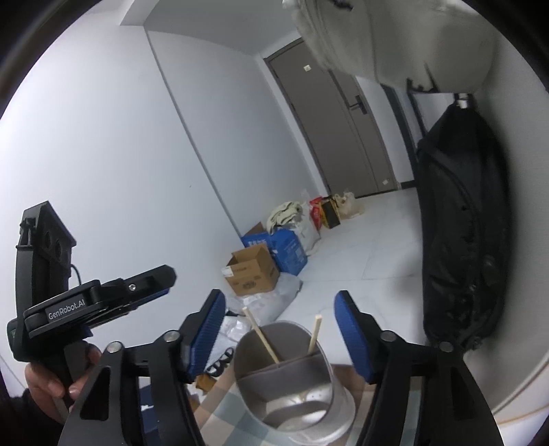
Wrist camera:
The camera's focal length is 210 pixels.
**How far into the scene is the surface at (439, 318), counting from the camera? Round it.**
around 26 centimeters

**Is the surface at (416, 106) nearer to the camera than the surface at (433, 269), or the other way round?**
the surface at (433, 269)

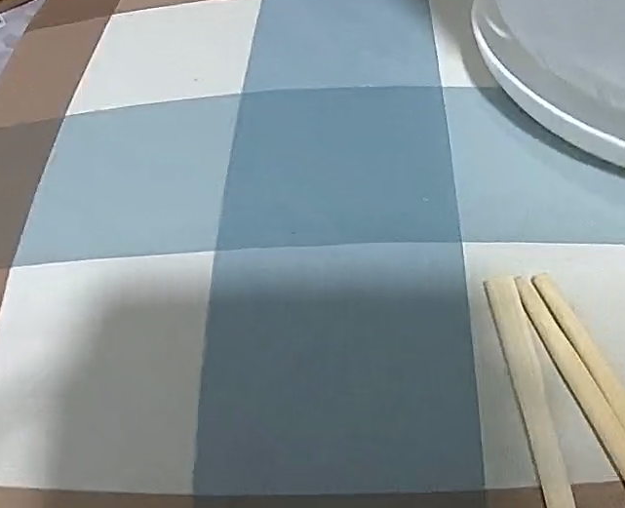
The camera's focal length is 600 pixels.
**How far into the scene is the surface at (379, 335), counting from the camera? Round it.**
around 14 centimeters

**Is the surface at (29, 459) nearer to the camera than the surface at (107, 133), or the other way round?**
the surface at (29, 459)

